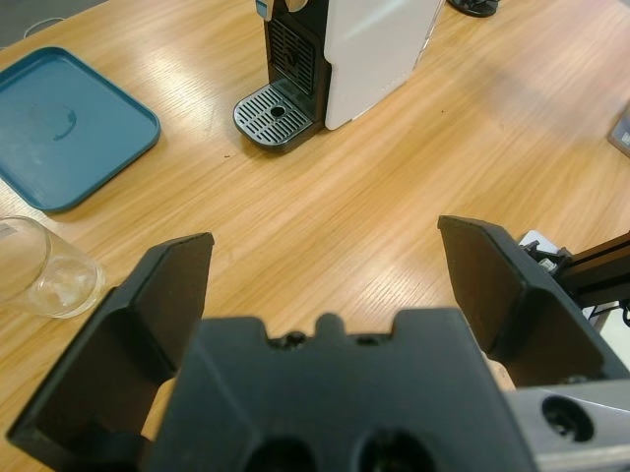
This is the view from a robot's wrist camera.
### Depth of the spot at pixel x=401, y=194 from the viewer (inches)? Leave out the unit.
14.7

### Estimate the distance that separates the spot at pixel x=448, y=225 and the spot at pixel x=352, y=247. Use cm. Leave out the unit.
22.8

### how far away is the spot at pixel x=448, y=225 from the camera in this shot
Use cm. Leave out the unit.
11.3

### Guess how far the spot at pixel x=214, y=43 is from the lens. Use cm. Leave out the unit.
43.2

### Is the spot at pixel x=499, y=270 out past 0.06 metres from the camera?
Yes

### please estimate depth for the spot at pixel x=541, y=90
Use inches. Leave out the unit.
18.8

